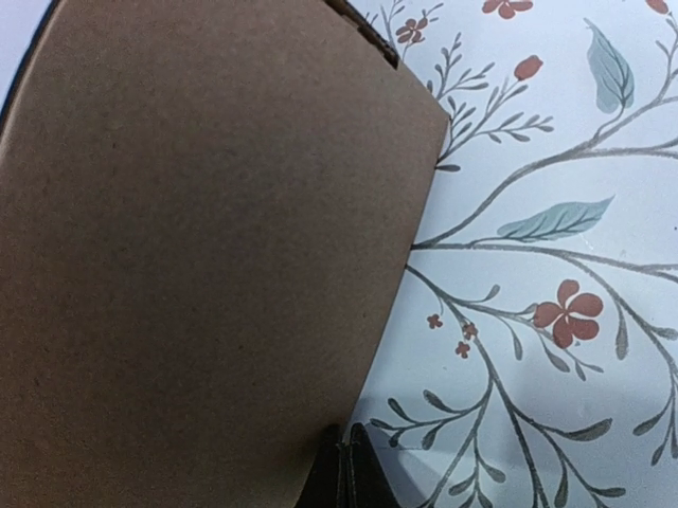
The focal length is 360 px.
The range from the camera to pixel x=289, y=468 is 8.5 centimetres.
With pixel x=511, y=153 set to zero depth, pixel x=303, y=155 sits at -2.0 centimetres.
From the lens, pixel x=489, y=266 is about 8.3 centimetres away.
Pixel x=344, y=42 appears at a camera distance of 6.1 centimetres.
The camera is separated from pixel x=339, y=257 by 7.7 centimetres.
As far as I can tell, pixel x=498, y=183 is 8.5 centimetres from the camera.
